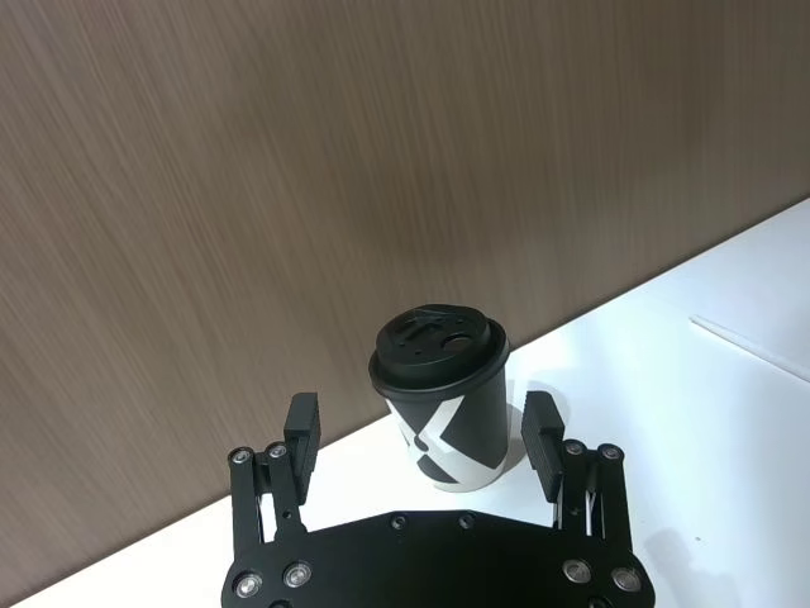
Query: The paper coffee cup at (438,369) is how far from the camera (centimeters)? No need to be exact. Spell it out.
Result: Twenty-eight centimetres.
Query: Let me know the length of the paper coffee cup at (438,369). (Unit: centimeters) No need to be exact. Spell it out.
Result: Twelve centimetres.
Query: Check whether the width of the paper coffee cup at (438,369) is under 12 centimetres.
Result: Yes.
